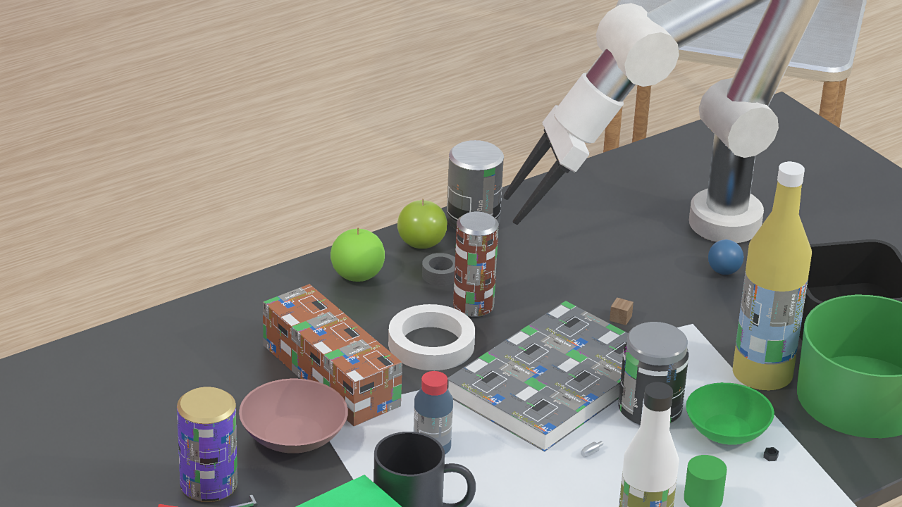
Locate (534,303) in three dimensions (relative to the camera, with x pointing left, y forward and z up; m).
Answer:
(-0.109, 2.918, -0.065)

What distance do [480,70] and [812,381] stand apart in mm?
2185

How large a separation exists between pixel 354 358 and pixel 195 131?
193.7cm

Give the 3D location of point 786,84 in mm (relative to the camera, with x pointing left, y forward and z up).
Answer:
(-720, 4795, 363)

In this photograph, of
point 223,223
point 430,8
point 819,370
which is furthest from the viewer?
point 430,8

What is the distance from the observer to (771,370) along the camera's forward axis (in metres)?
2.761

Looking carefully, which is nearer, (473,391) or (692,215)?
(473,391)

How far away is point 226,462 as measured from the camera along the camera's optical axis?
100.02 inches

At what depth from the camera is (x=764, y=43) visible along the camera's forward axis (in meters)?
2.924

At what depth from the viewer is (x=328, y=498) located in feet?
8.067

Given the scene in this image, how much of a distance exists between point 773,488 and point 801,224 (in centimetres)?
31.8

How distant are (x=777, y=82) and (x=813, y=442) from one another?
1.706ft

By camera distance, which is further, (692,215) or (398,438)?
(692,215)

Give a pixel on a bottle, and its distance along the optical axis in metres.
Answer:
[651, 455], 2.410 metres

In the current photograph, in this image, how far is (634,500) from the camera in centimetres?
244.2

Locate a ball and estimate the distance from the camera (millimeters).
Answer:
(726, 257), 2958 millimeters

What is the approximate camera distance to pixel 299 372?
2758 mm

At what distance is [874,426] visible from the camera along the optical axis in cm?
269.8

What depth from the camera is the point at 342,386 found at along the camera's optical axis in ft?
8.791
